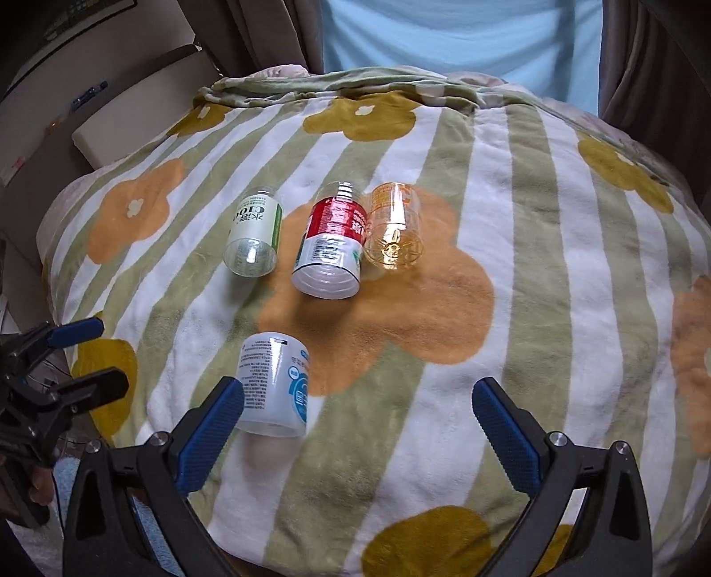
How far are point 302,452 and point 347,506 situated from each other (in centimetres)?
6.0

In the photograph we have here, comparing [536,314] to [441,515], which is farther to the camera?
[536,314]

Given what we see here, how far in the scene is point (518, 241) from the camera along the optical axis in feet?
0.90

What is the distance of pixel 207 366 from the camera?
0.26 metres

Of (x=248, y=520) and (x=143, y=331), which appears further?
(x=143, y=331)

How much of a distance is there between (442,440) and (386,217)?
205mm

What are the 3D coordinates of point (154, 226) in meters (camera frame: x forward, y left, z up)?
(0.404, 0.383, 0.147)

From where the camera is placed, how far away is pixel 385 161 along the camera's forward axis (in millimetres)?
383

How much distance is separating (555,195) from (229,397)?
43.3 cm

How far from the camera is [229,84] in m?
0.57

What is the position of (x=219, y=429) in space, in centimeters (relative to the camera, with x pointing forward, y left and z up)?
(8.5, 5.0, -4.7)

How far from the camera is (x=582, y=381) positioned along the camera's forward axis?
0.18 metres

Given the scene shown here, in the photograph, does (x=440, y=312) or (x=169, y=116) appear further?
(x=169, y=116)

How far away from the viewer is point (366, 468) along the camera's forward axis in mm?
183

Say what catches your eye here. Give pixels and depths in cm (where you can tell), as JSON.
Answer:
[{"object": "white cup", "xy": [274, 389], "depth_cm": 17.9}, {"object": "light blue shirt", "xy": [462, 40]}]

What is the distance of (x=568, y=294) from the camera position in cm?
22.8

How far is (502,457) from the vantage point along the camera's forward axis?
7.5 cm

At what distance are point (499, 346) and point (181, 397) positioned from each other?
0.32m
